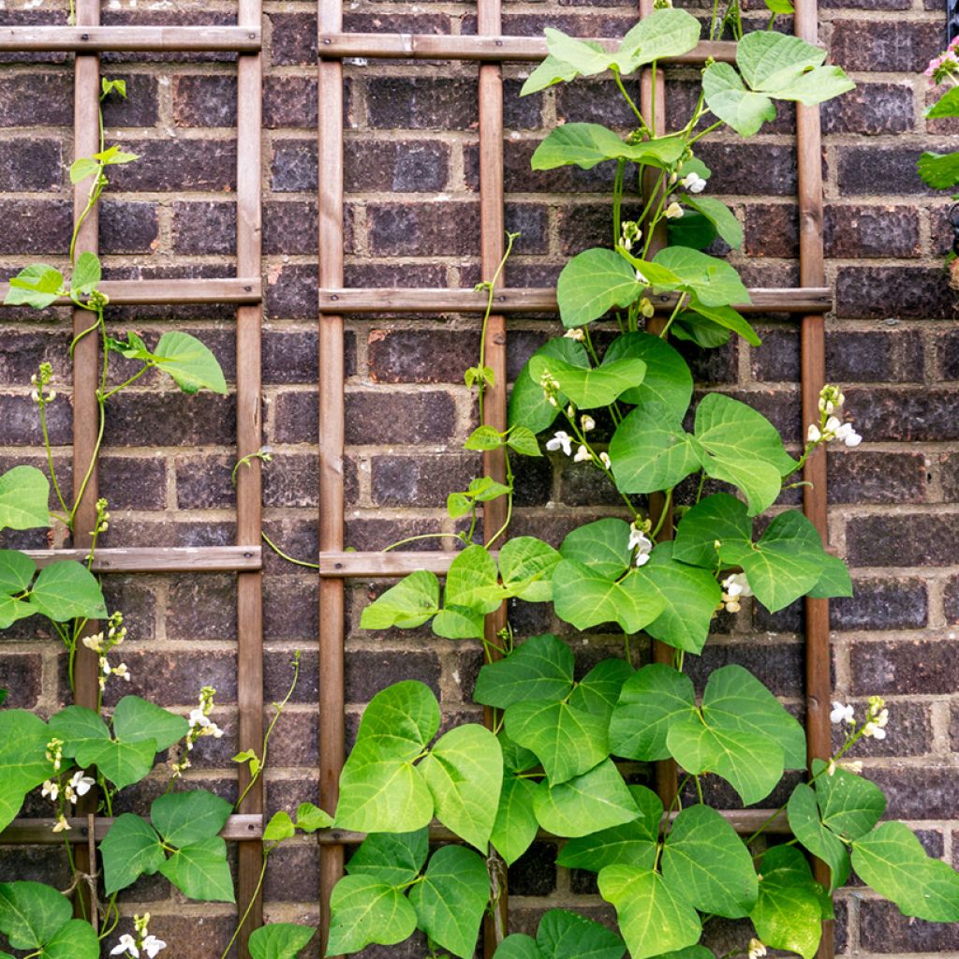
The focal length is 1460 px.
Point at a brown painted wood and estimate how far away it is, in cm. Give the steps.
Location: (542, 302)
Opposite edges: (319, 302), (830, 302)
Apparent size = 830 - 319 = 511 px
Physical size ≈ 61.3 cm
Distance = focal length * physical size / apparent size = 1460 * 61.3 / 511 = 175.1 cm
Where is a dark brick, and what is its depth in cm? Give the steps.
Location: (424, 228)
Opposite edges: (369, 229), (479, 228)
Apparent size = sqrt((479 - 369)^2 + (229 - 228)^2) = 110 px
Physical size ≈ 13.3 cm
Distance = focal length * physical size / apparent size = 1460 * 13.3 / 110 = 176.5 cm
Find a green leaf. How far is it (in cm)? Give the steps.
Location: (465, 782)
Opposite edges: (462, 726), (471, 844)
Apparent size = sqrt((471 - 462)^2 + (844 - 726)^2) = 118 px
Physical size ≈ 13.0 cm
Distance = focal length * physical size / apparent size = 1460 * 13.0 / 118 = 160.8 cm
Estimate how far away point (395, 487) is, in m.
1.767
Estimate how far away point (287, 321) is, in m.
1.769
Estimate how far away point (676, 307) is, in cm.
173.4
